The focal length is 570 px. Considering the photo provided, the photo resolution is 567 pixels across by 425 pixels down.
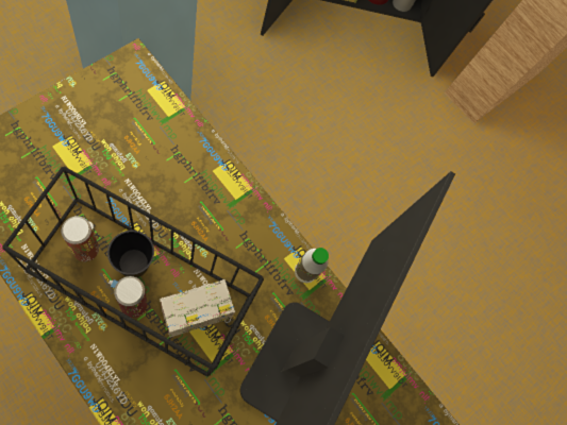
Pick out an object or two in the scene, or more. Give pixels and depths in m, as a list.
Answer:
- bottle [312,265]: 1.097 m
- can [131,296]: 0.983 m
- cup [131,253]: 1.139 m

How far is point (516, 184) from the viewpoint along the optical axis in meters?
2.392

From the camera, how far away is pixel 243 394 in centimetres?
108.4

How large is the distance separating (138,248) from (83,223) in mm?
151

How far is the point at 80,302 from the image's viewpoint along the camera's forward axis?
108.3 centimetres

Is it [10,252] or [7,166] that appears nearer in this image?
[10,252]

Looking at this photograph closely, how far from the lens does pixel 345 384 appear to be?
723 mm

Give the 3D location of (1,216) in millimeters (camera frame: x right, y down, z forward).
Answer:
(-574, 8, 1118)

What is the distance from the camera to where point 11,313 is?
73.00 inches

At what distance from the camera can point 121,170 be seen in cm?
119.9

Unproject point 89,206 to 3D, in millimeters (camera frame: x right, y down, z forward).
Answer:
(-400, -12, 1150)

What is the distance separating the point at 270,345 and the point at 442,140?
5.071 ft

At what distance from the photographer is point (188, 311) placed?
1.054 metres

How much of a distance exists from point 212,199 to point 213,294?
23.4cm

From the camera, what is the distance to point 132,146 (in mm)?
1222

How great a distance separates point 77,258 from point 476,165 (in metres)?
1.772

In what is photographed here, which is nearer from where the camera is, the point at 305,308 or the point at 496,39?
the point at 305,308

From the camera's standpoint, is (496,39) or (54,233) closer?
(54,233)
